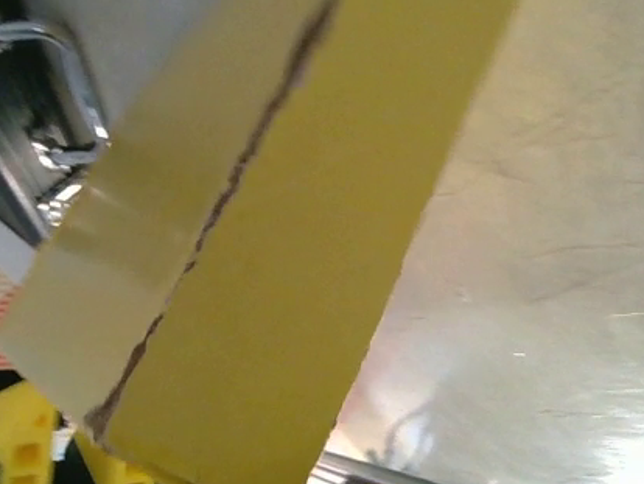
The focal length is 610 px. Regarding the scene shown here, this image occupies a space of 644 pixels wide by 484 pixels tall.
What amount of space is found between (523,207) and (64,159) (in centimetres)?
29.3

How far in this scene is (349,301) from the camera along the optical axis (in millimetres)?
85

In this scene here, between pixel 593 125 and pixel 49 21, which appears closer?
pixel 593 125

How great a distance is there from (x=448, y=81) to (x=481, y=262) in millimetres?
138

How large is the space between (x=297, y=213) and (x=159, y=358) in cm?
2.8

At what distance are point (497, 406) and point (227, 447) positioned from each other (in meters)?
0.244

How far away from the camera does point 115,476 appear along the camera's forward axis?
253 millimetres

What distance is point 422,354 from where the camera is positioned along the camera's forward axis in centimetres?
30.7

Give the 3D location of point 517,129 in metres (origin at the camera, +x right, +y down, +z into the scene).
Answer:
(0.054, -0.031, 0.175)

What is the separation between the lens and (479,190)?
20.2 cm

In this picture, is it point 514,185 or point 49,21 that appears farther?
point 49,21

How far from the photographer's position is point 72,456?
0.959 feet

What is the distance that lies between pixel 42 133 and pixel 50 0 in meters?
0.092

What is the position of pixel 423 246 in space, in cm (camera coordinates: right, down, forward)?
(4.0, 0.2, 24.4)

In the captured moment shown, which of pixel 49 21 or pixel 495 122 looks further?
pixel 49 21

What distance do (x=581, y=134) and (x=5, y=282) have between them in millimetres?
679

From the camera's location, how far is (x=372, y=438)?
45.8 cm

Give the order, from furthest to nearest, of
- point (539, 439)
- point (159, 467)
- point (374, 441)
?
1. point (374, 441)
2. point (539, 439)
3. point (159, 467)

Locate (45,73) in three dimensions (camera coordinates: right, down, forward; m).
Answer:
(-0.160, -0.097, 0.353)

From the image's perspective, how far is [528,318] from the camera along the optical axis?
23.1 cm

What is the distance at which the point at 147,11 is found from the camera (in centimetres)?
25.5

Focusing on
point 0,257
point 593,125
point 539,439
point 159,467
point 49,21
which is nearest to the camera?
point 159,467

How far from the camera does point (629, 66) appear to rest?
14.3cm
